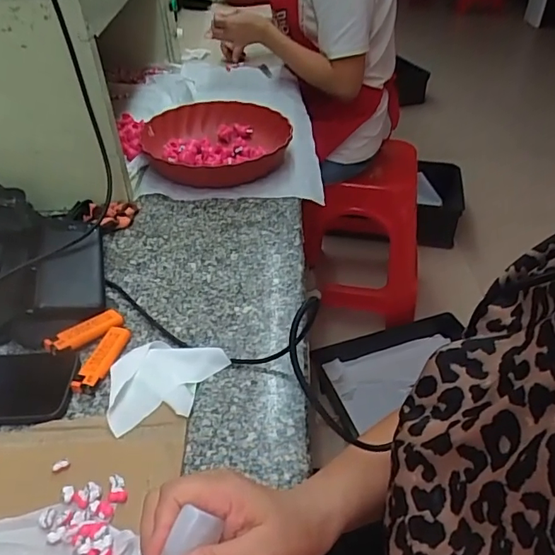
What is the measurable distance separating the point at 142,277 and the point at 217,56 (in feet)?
2.85

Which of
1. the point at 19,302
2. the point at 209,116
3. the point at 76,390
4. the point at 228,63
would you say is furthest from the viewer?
the point at 228,63

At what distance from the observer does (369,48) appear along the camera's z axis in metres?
1.04

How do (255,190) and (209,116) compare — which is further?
(209,116)

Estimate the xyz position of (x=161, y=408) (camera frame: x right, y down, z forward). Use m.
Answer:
(-0.108, 0.121, 0.458)

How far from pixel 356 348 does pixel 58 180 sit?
96.8cm

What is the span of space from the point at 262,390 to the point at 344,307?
3.360ft

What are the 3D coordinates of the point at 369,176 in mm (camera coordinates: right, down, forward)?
(242, -267, 1299)

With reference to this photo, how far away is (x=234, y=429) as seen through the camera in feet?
1.48

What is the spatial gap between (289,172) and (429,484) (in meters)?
0.61

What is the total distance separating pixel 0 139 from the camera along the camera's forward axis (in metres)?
0.67

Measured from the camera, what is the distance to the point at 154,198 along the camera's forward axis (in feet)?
2.46

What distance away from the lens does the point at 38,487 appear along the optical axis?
0.40 m

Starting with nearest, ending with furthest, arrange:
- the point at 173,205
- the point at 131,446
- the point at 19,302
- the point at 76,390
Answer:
the point at 131,446, the point at 76,390, the point at 19,302, the point at 173,205

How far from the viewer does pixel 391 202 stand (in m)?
1.37

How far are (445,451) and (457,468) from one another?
10mm

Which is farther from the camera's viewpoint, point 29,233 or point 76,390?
point 29,233

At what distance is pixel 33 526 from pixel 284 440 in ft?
0.68

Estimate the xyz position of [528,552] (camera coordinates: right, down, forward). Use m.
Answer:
(0.106, 0.116, 0.208)

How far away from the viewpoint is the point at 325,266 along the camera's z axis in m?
1.81

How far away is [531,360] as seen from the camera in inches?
10.49

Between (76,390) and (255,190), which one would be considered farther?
(255,190)

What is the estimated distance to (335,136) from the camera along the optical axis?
3.813 ft
